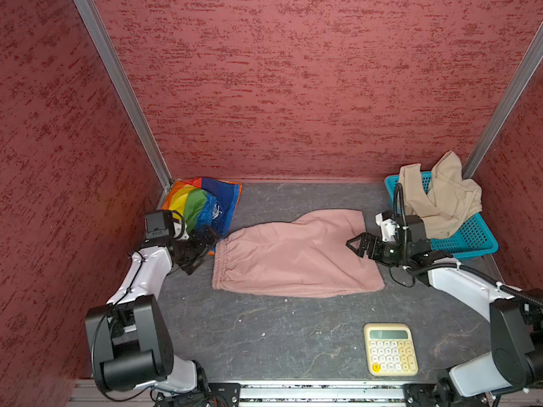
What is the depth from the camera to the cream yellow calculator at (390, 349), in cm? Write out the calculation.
Opposite edges: (364, 349), (415, 349)
True span ≈ 13.3 cm
Apparent span = 415 − 364 = 51 px
Focal length ≈ 310 px
Depth = focal length × true span / apparent span = 310 × 13.3 / 51 = 80.8 cm
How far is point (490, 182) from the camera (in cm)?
112.0
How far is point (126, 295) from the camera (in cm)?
47.4
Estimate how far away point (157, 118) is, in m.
1.062
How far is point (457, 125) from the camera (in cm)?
108.7
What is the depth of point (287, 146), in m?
1.148
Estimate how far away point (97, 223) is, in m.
0.851
